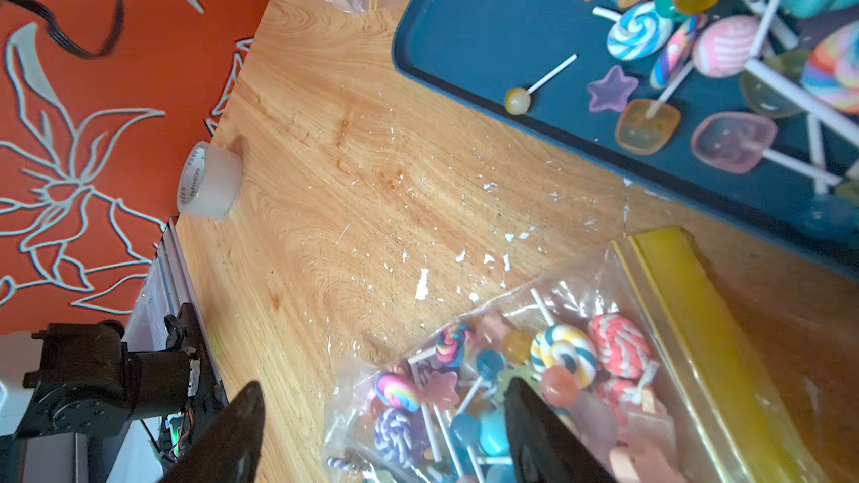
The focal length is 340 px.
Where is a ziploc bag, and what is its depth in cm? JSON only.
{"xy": [637, 358], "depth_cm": 14.1}
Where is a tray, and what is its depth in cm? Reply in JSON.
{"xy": [479, 38], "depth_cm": 23.7}
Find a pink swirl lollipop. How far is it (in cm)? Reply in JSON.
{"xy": [722, 48], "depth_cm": 13.4}
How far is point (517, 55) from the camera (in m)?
0.21
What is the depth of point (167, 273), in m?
0.57
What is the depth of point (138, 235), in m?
0.61
